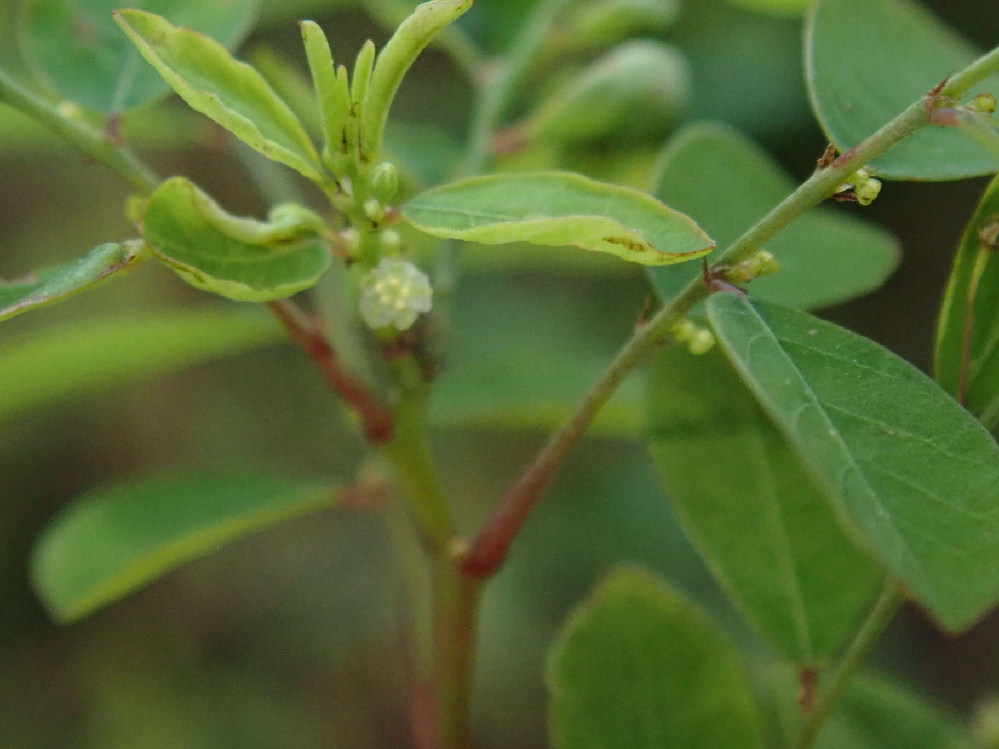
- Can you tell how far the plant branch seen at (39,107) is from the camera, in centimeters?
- The camera is 7.3 centimeters from the plant branch seen at (39,107).
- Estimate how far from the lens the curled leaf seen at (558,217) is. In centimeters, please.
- The depth is 6.3 centimeters.
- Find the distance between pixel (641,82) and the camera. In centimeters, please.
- It's roughly 9.6 centimeters from the lens.
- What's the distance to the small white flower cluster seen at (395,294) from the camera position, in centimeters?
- It's about 7.0 centimeters away.
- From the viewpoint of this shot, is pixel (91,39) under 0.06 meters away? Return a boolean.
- false
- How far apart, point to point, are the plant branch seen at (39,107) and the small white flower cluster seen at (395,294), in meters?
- Around 0.019 meters, point to point.
